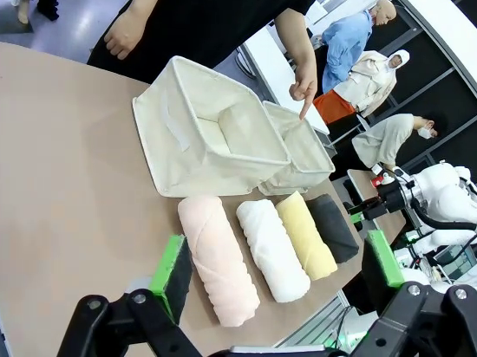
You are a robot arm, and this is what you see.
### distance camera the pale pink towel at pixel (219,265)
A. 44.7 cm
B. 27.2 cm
A

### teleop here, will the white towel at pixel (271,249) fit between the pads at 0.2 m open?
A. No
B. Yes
B

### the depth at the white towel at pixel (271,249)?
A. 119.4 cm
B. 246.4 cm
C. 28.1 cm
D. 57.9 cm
D

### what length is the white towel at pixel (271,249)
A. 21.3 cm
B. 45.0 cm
A

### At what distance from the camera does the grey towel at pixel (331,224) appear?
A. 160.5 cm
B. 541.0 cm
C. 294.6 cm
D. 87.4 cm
D

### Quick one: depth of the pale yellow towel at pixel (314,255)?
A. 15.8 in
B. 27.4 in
B

